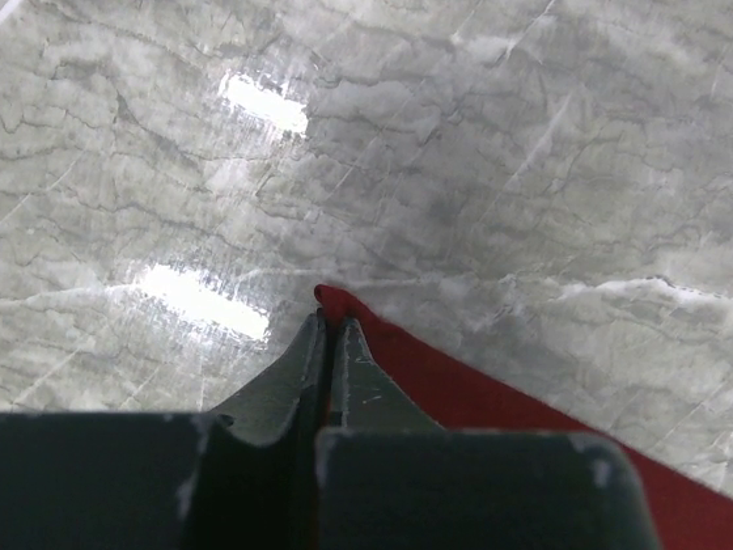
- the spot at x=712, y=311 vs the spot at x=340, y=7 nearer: The spot at x=340, y=7.
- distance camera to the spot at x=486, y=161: 14 cm.
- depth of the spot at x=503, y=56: 14 cm.
